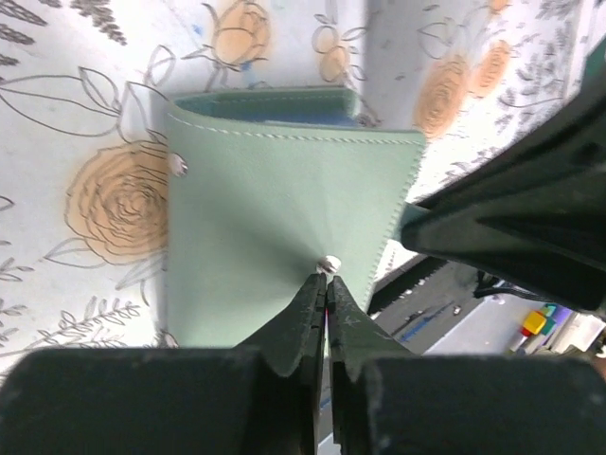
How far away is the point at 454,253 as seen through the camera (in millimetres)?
165

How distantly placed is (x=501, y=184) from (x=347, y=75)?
0.068 meters

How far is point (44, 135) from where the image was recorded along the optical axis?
0.331 feet

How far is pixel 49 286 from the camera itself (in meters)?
0.121

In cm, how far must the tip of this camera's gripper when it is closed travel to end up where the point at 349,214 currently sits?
2.9

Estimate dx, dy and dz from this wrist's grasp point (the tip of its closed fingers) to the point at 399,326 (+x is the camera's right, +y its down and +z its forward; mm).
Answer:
(68, 57, 165)

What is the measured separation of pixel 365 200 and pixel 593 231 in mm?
79

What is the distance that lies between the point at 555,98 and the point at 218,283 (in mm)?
279

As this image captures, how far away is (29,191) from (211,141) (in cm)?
4.6

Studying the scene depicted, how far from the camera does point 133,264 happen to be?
135mm

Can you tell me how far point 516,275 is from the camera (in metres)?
0.154

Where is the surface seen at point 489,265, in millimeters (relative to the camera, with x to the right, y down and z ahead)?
(75, 15, 159)

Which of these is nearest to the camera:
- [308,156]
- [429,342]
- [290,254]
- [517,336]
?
[308,156]

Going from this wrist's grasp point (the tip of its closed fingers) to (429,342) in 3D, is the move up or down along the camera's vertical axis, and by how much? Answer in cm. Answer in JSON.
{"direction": "down", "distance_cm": 8.9}

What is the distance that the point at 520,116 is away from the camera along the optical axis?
263 mm

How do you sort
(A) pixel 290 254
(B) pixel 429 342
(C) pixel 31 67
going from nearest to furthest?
(C) pixel 31 67, (A) pixel 290 254, (B) pixel 429 342

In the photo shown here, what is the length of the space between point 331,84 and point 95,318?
0.371ft

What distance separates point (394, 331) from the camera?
31.1 centimetres

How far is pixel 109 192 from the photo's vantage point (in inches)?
4.63

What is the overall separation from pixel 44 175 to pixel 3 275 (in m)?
0.030

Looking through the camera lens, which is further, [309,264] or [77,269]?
[309,264]

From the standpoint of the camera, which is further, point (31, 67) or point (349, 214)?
point (349, 214)

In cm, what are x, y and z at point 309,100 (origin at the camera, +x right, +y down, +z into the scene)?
(0.2, -4.4, 14.1)

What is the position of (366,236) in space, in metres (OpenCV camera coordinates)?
(0.023, 0.003, 0.143)

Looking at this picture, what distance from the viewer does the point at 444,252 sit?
16.7 centimetres

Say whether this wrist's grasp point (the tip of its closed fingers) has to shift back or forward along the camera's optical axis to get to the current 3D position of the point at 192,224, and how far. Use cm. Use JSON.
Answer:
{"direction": "back", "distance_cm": 2.1}

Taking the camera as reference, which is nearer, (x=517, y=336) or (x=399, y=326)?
(x=399, y=326)
